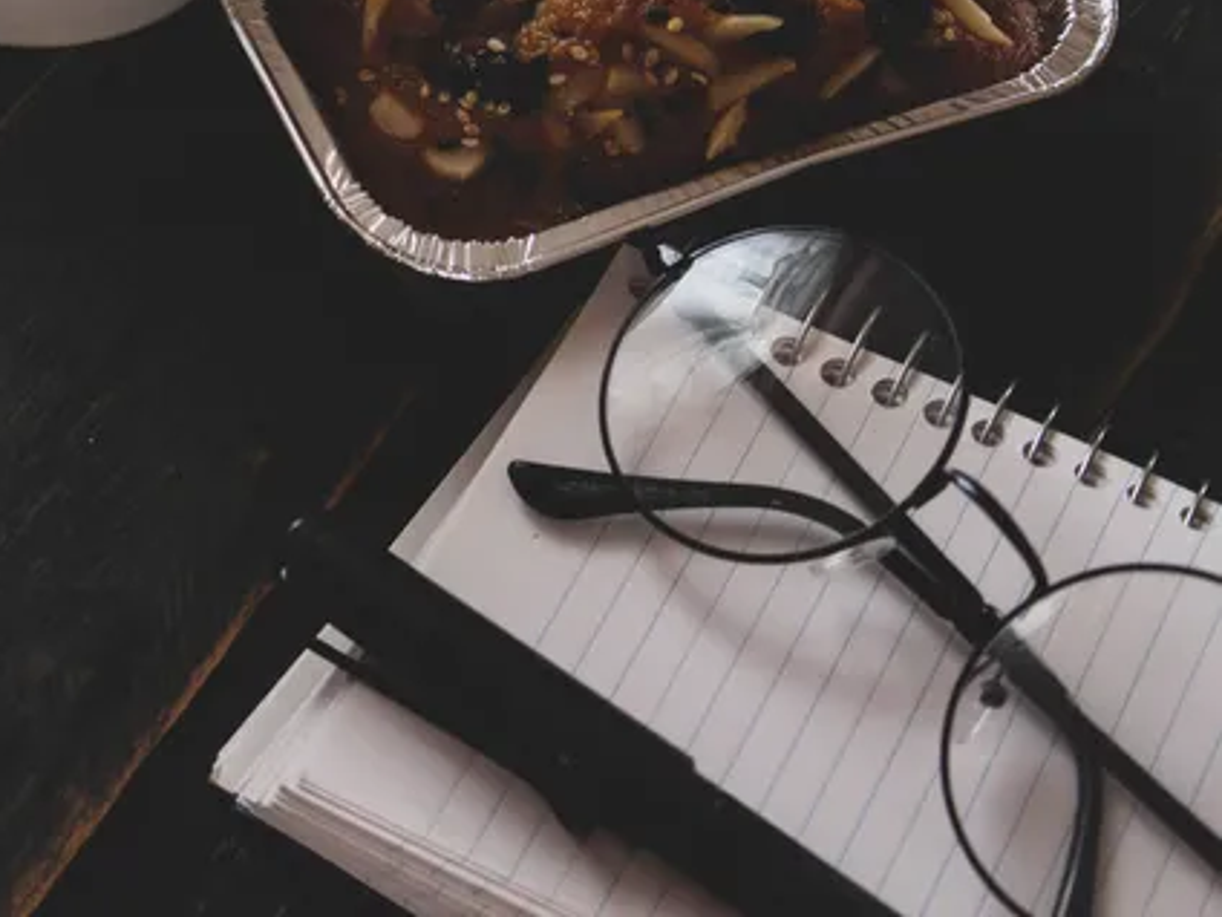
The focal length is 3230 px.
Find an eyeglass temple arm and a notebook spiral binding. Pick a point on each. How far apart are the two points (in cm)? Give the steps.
Eyeglass temple arm: pixel (658, 497), depth ≈ 44.2 cm
Notebook spiral binding: pixel (989, 422), depth ≈ 44.9 cm
Offset in the image plane ≈ 4.8 cm
Depth offset = 44.9 - 44.2 = 0.7 cm
Straight-line distance = √(offset in the image plane² + depth offset²) = √(4.8² + 0.7²) = 4.9 cm
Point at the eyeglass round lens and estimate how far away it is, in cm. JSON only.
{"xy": [782, 396], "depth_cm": 45.1}
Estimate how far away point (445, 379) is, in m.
0.468
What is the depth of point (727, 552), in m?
0.439
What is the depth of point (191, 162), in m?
0.486
